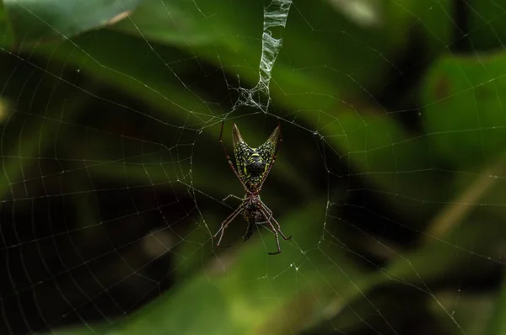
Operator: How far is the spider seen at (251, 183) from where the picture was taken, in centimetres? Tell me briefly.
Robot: About 9.4 centimeters from the camera.
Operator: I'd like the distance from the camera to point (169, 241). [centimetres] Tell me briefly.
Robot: Approximately 8.9 centimeters.
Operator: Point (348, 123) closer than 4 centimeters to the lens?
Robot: no
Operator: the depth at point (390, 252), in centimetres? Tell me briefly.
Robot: Around 8.1 centimeters.
